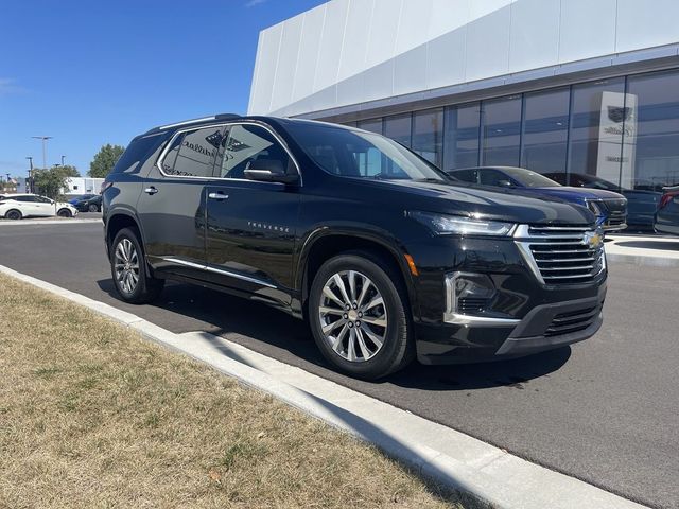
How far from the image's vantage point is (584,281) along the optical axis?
384 centimetres

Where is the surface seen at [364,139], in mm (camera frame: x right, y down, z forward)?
(222, -1025, 5246)

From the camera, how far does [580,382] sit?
4.08 metres

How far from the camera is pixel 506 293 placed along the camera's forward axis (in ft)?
11.5

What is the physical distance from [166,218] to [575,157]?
48.0 feet

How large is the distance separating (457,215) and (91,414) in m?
2.36

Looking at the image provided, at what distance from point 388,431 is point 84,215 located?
3881cm

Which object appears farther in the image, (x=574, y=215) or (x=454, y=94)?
(x=454, y=94)

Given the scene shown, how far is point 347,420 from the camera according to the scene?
3.15 metres

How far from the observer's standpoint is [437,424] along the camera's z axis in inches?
130

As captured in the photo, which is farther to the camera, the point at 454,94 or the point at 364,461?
the point at 454,94

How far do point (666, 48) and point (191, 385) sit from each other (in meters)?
15.3

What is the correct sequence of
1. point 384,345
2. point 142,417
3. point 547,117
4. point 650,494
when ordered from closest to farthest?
1. point 650,494
2. point 142,417
3. point 384,345
4. point 547,117

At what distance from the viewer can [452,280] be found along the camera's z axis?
3.50 meters

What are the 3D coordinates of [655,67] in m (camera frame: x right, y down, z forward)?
(8.11, -4.81, 15.12)

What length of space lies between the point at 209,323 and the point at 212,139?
1.72 m

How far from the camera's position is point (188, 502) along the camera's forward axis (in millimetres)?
2412

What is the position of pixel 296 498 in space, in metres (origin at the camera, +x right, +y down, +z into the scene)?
(-0.18, 1.02, 2.45)

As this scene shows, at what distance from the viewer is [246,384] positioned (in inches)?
145

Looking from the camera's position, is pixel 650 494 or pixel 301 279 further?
pixel 301 279

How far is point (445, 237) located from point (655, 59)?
14.2 meters

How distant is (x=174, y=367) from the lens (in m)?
3.96

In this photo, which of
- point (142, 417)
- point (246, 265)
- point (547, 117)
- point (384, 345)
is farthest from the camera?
point (547, 117)
